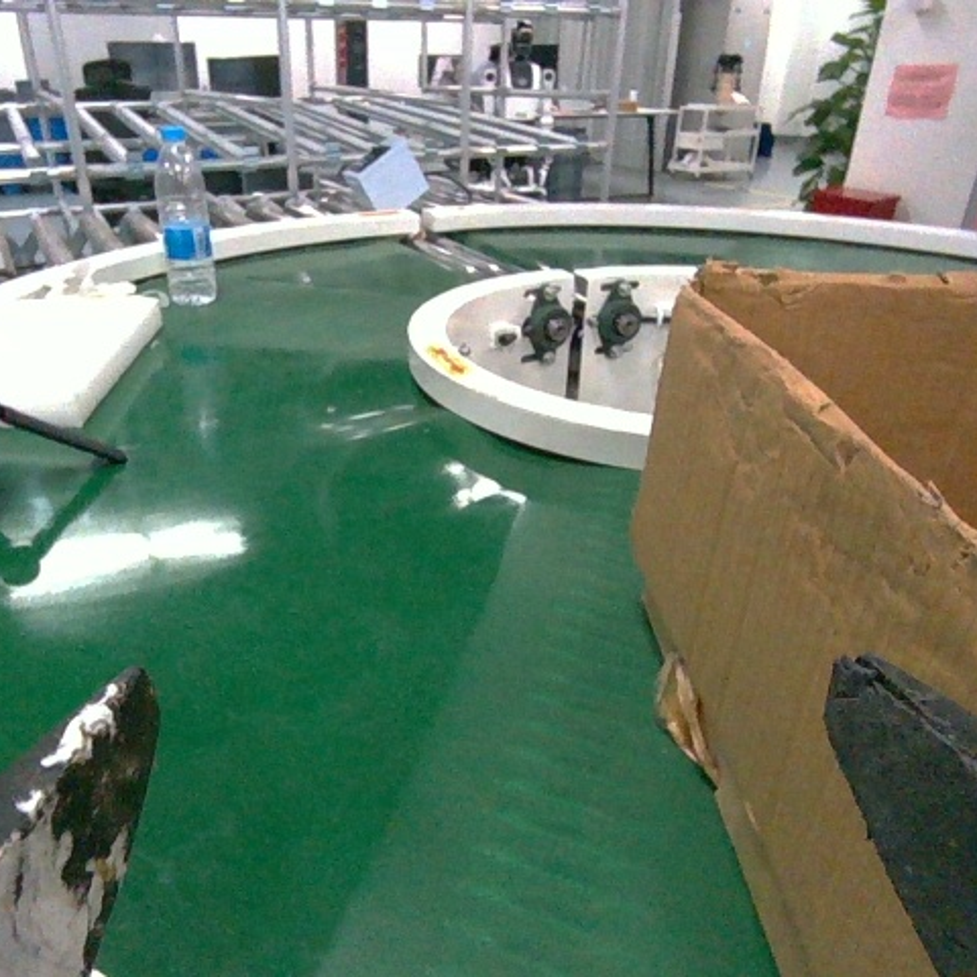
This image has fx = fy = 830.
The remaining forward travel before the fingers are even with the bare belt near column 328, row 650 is 28.5 cm.
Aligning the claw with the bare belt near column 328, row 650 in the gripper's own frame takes 6.4 cm to the left and 23.6 cm down.
